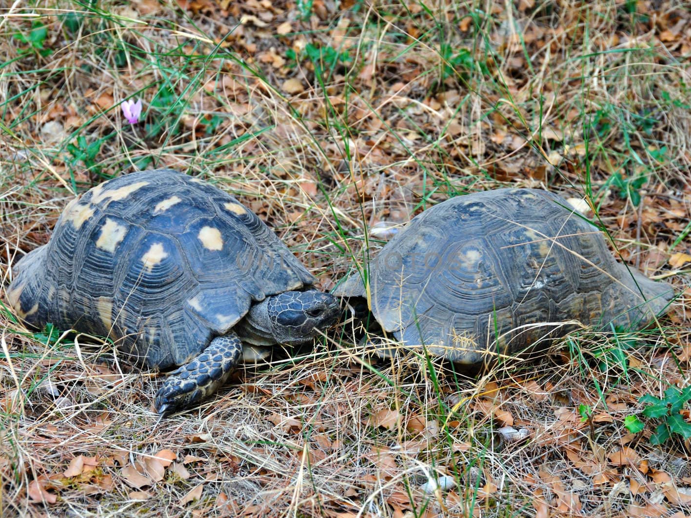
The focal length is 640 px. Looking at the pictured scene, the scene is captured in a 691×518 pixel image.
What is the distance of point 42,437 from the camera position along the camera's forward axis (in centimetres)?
304

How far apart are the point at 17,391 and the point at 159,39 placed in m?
3.43

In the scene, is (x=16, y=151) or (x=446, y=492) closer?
(x=446, y=492)

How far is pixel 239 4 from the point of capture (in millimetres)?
6018

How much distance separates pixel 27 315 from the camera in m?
3.83

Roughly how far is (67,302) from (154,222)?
71 centimetres

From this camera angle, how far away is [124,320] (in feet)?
11.6

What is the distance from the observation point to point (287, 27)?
595 cm

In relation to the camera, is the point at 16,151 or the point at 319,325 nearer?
the point at 319,325

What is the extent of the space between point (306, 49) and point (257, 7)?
0.85 meters

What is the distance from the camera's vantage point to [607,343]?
365cm

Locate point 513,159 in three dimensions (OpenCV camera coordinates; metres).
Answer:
(1.36, -0.81, 5.22)

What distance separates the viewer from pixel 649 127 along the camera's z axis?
17.2 feet

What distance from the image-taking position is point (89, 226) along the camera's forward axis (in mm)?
3688

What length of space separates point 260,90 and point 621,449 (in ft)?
12.5

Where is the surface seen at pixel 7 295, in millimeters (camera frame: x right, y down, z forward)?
(-2075, 224, 3959)

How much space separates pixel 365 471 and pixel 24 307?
228cm

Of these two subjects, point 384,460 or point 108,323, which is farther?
point 108,323

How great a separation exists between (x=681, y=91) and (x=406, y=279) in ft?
11.2

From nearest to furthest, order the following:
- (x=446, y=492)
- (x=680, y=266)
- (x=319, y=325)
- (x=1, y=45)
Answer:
(x=446, y=492)
(x=319, y=325)
(x=680, y=266)
(x=1, y=45)

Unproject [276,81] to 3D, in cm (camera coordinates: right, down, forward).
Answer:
(-61, -156, 567)

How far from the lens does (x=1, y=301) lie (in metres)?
3.90

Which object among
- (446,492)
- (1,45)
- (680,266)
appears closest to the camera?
(446,492)
